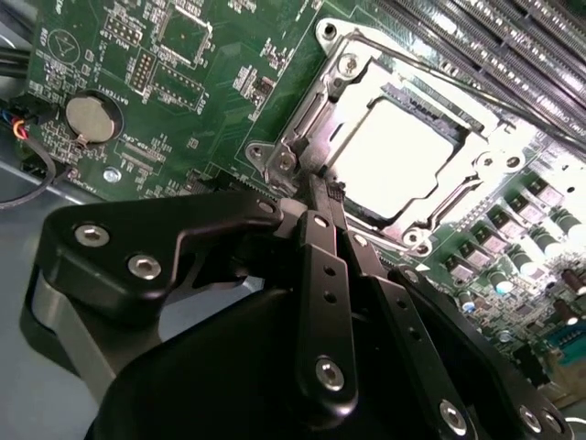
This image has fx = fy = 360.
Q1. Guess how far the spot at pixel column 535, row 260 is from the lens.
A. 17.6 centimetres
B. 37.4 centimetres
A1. A. 17.6 centimetres

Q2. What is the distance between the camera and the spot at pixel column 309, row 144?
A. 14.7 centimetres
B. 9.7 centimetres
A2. A. 14.7 centimetres

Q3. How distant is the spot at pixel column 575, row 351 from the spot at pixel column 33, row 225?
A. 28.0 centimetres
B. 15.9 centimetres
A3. A. 28.0 centimetres

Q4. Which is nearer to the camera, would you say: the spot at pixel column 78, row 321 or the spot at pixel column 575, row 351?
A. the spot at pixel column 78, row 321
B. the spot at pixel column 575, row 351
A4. A. the spot at pixel column 78, row 321

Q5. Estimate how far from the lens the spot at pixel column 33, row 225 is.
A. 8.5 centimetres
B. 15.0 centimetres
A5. B. 15.0 centimetres

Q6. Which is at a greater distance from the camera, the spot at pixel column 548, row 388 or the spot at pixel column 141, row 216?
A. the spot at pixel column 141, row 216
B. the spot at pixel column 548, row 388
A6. B. the spot at pixel column 548, row 388

